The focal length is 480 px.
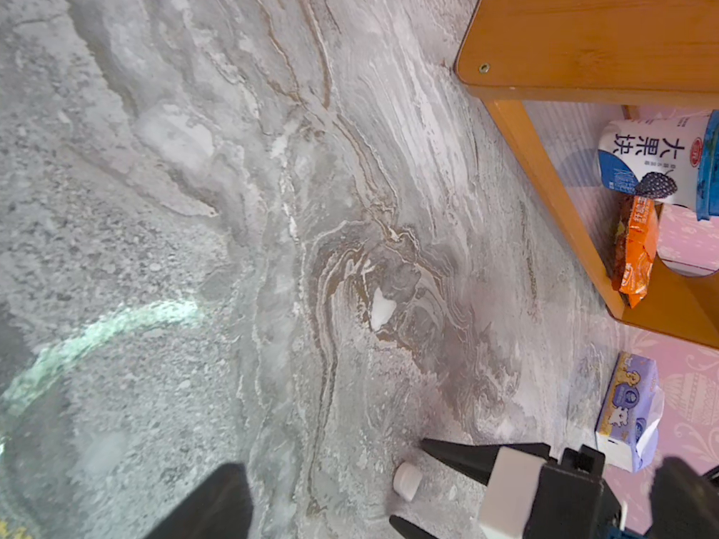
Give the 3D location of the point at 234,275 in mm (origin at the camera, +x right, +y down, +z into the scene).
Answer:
(-43, 1, 187)

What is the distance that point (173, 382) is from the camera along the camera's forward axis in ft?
0.593

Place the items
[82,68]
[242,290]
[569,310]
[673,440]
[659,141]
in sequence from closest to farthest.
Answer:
[82,68] < [242,290] < [659,141] < [569,310] < [673,440]

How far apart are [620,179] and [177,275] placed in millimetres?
395

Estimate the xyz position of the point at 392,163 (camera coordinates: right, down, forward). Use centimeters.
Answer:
(1.7, -4.9, 23.5)

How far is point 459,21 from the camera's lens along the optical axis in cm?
24.9

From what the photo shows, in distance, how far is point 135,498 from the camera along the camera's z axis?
0.181 metres

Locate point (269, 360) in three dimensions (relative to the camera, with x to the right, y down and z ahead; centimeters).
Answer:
(-3.3, 3.3, 20.8)

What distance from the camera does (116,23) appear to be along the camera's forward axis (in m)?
0.142

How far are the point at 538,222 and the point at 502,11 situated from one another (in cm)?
18.5

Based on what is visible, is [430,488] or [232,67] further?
[430,488]

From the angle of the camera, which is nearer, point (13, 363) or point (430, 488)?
point (13, 363)

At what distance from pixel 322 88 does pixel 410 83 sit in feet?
0.188

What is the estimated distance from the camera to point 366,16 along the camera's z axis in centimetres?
20.3

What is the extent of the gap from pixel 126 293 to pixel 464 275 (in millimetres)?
201

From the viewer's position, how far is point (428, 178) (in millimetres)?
260

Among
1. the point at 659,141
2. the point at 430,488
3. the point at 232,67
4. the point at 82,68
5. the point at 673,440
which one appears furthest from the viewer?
the point at 673,440

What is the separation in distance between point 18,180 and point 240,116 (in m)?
0.063

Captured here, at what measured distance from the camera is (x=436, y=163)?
0.262m

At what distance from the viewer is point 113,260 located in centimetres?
15.8

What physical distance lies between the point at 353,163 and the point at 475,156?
10.8cm

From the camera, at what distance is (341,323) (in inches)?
9.21

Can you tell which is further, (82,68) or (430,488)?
(430,488)
